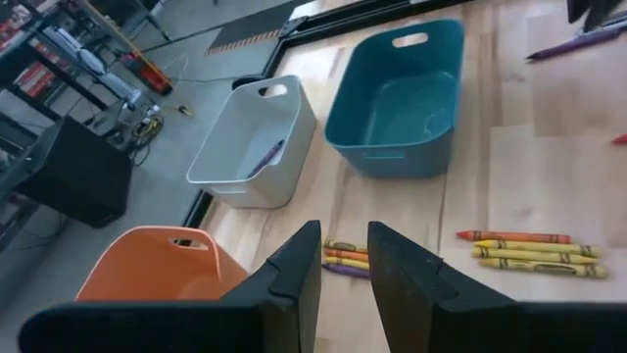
If you faced the camera, which of your ears, left or right, would be nearer to the yellow crayon at pixel x=586, y=250?
left
Would moving the purple crayon at pixel x=345, y=270 leftward in the camera view bring it horizontally closer to the yellow crayon at pixel x=586, y=250?
no
